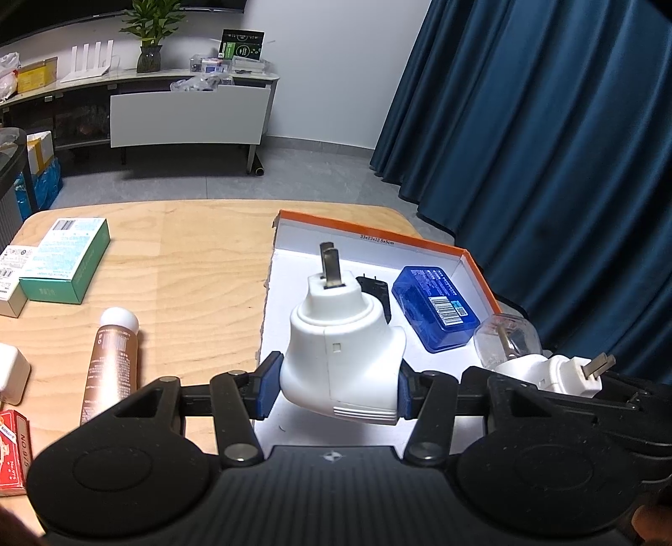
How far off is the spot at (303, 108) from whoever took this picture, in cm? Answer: 147.8 cm.
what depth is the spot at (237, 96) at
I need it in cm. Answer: 93.7 cm.
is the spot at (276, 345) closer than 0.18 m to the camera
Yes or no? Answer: No.
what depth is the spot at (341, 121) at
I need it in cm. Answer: 158.9 cm.
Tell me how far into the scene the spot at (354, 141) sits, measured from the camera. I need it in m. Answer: 1.703 m.
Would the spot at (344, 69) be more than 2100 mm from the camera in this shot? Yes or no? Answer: No.
